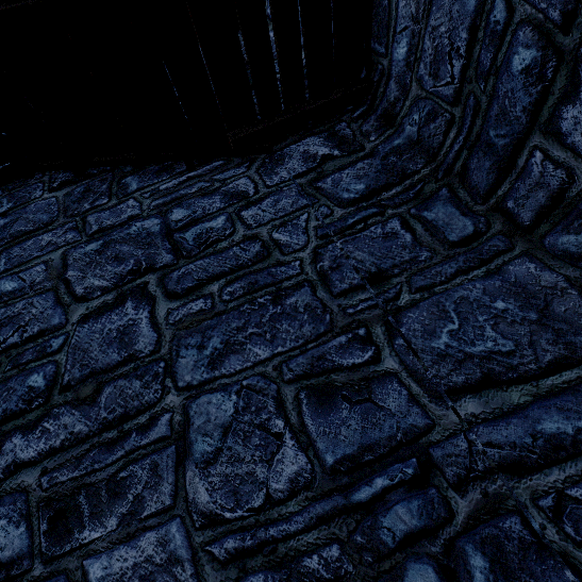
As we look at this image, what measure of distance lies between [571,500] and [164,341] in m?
2.64

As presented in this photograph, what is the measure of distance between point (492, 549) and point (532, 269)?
1.73m

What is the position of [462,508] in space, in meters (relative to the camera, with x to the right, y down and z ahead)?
(0.89, 1.13, 1.76)

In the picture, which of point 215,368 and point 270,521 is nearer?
point 270,521

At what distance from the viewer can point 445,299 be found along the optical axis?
2.46 m

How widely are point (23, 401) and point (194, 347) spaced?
1.38 metres

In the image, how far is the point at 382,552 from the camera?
169 centimetres

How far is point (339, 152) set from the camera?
11.8 ft

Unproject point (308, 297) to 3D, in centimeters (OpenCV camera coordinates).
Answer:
(13, 5, 264)

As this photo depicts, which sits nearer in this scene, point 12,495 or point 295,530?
point 295,530

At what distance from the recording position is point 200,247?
123 inches

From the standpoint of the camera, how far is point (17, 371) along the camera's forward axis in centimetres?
265

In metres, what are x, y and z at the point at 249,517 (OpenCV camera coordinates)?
(-0.24, 1.29, 1.86)

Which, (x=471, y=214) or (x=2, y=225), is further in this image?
(x=2, y=225)

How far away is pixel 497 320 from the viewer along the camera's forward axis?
232 centimetres

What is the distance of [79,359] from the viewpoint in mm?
2631

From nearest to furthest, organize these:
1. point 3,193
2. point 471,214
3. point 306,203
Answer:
point 471,214
point 306,203
point 3,193

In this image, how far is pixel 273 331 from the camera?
2.52 metres

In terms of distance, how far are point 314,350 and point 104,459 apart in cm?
158

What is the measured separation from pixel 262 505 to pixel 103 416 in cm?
130

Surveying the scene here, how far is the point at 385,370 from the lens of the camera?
2.23 m

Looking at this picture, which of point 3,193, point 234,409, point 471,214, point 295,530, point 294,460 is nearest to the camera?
point 295,530

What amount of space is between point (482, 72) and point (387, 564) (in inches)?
122
